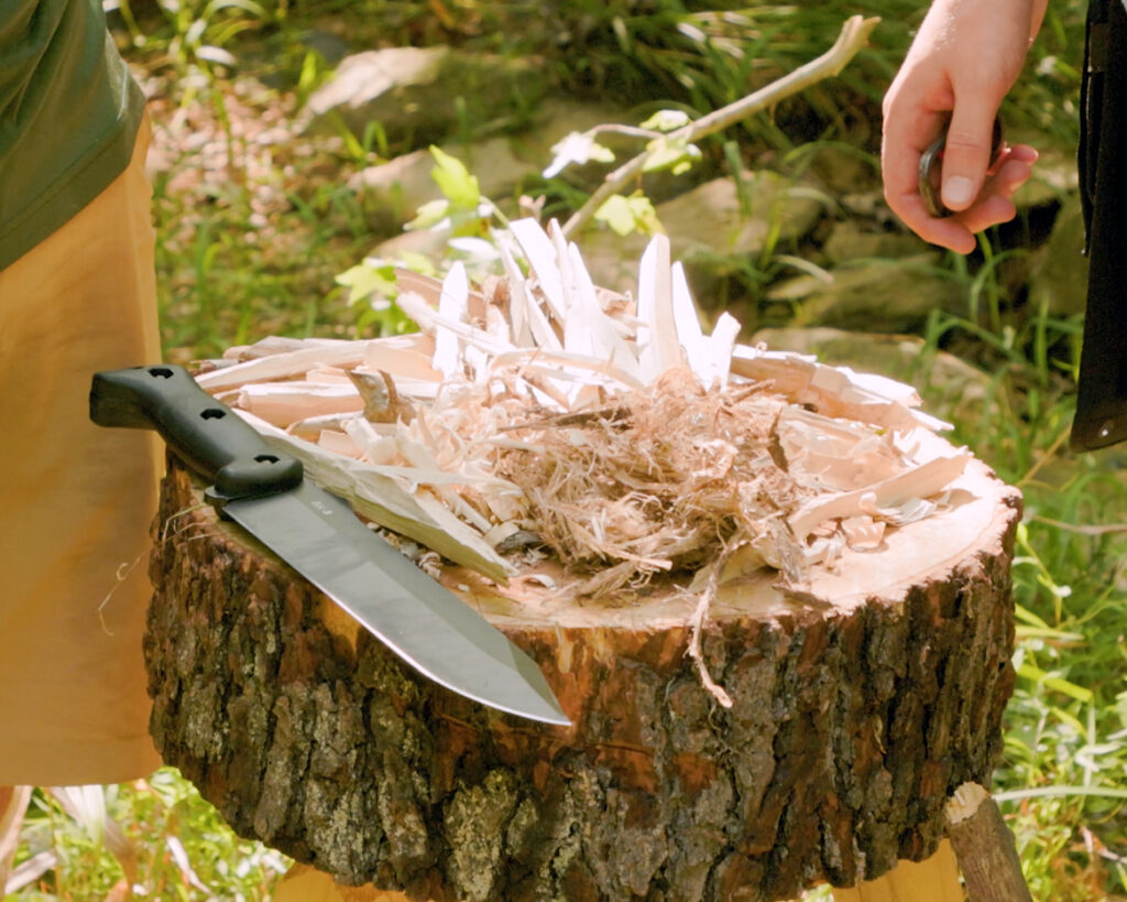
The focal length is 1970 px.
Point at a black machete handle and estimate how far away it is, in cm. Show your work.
Position in the image: (194, 428)
Edge pixels: (95, 375), (293, 487)
Size in the image = √((293 - 95)² + (487 - 375)²) = 227 px
Physical size ≈ 12.8 cm
Depth = focal length × physical size / size in the image = 1970 × 12.8 / 227 = 111.1 cm
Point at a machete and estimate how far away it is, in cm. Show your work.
Position in the image: (327, 540)
Edge pixels: (110, 371), (567, 723)
Size in the image = √((567 - 110)² + (723 - 371)²) = 577 px
Physical size ≈ 30.3 cm
Depth = focal length × physical size / size in the image = 1970 × 30.3 / 577 = 103.5 cm
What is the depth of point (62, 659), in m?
1.341
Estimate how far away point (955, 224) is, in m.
1.180
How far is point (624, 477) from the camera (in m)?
1.087
